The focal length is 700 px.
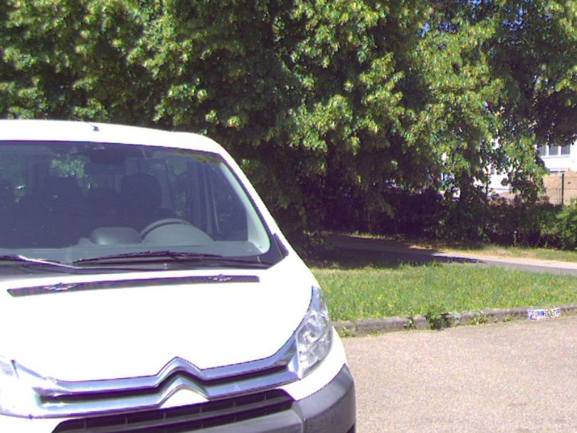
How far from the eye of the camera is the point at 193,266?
3655mm

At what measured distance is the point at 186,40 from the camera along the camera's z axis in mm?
11862

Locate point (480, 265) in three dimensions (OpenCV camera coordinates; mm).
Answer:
(4127, 1017, 14622)

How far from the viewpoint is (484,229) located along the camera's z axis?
21.5m

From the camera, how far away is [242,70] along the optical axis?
12.5 metres

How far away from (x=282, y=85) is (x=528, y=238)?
11.0 m

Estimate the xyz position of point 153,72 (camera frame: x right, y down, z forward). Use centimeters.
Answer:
(-228, -238, 1250)

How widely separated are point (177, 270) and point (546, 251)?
51.7ft

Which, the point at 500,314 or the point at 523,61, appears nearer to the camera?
the point at 500,314

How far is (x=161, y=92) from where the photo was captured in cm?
1333

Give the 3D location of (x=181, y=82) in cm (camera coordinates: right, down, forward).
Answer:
(-184, -228, 1275)

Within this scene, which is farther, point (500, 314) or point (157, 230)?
point (500, 314)

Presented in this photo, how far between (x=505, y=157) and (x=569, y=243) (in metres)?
2.93

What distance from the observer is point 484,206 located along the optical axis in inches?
790

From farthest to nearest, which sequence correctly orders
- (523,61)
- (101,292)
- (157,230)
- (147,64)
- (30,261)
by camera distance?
(523,61) → (147,64) → (157,230) → (30,261) → (101,292)

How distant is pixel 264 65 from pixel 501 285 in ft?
19.9

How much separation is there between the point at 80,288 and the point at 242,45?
956 cm

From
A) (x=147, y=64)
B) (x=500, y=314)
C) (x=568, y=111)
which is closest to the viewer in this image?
(x=500, y=314)

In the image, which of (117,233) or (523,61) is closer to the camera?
(117,233)

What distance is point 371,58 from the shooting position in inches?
502

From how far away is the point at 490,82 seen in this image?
55.3 feet

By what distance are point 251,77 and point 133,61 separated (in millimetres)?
2173

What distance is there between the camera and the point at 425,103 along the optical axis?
13.9m
